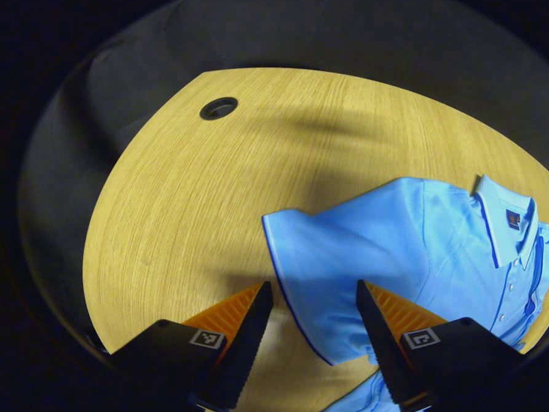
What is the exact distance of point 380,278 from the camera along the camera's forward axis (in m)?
0.137

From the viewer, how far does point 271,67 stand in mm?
281

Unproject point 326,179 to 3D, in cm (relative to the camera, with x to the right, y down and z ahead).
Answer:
(4.9, -2.9, 18.1)

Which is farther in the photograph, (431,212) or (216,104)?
(216,104)

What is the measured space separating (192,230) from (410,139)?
0.888ft

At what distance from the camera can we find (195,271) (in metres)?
0.174

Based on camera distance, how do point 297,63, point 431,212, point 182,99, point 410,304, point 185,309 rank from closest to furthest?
point 410,304
point 431,212
point 185,309
point 297,63
point 182,99

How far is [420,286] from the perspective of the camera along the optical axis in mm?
122

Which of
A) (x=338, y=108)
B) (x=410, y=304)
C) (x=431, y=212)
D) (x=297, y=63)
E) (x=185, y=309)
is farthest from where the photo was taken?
(x=297, y=63)

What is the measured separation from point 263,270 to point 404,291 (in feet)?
0.415

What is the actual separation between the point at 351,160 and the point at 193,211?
175mm

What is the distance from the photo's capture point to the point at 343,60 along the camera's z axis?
21.3cm

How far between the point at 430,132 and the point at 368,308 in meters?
0.248

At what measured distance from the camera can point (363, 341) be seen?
0.381ft

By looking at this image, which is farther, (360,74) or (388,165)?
(360,74)

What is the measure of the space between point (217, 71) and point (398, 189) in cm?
42.2

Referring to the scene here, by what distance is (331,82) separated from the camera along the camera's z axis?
0.782 feet

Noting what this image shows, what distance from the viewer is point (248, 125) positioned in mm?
226

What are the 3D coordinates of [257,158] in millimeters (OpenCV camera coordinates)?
(-19, -56, 204)

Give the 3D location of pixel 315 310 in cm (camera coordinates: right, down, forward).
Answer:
(3.0, 9.8, 13.8)

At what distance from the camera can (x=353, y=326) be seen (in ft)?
0.411

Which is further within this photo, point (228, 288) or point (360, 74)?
point (360, 74)

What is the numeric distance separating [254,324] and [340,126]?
23.3 centimetres
